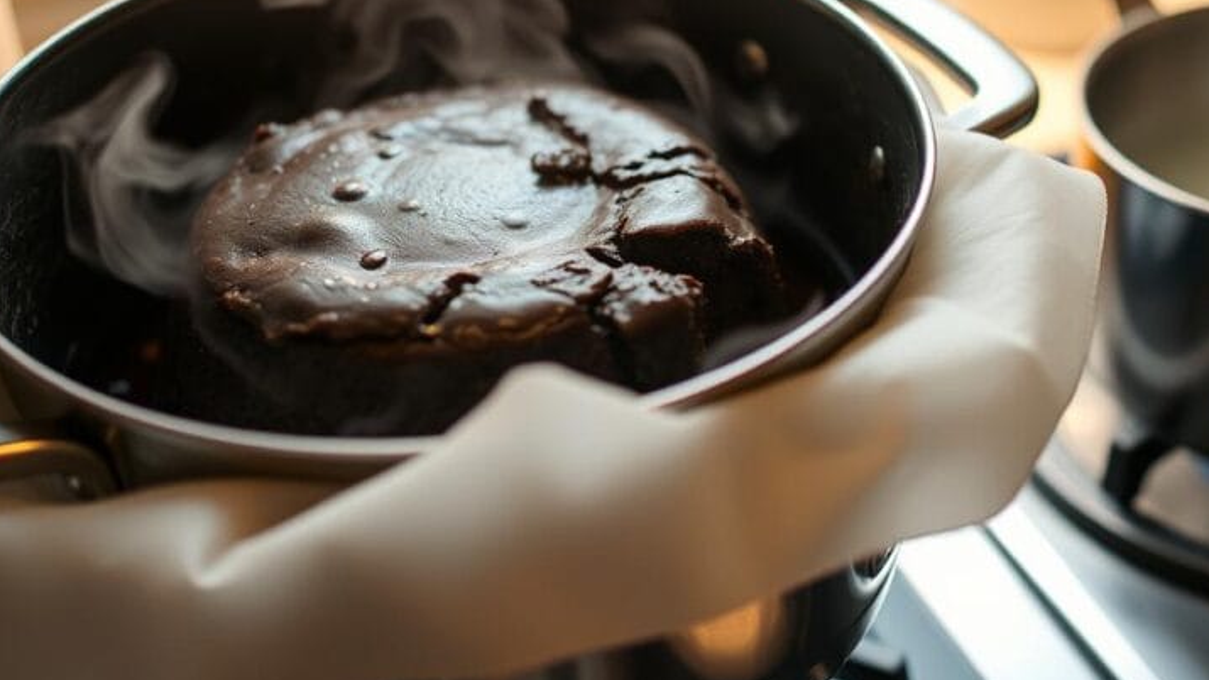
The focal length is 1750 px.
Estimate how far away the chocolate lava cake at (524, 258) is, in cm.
51.0
